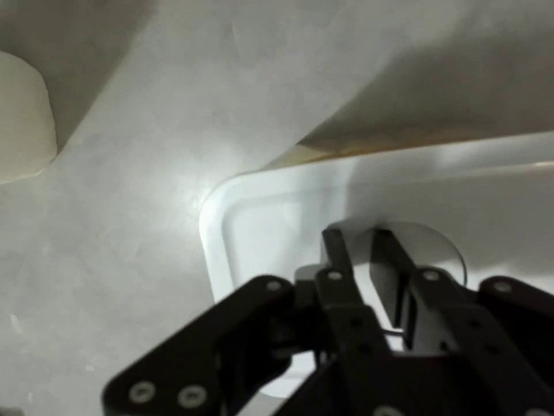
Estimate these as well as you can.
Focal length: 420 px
(1) Is the spot at column 417, row 395 farther from the camera than the spot at column 288, row 192? Return a boolean.
Solution: False
(2) Is the spot at column 428, row 249 farther from the camera than the spot at column 182, row 360? Return a boolean.
Solution: True
(3) Is the spot at column 92, row 269 farther from the camera than the spot at column 542, row 192? Return a boolean.
Solution: True
(4) depth of the spot at column 467, row 259
Answer in inches. Just the number.
Solution: 6.5
(5) Find the real distance, not the image one, between the spot at column 182, row 360 and the spot at column 428, row 249. Answer in inches. Just the number.
Solution: 4.4
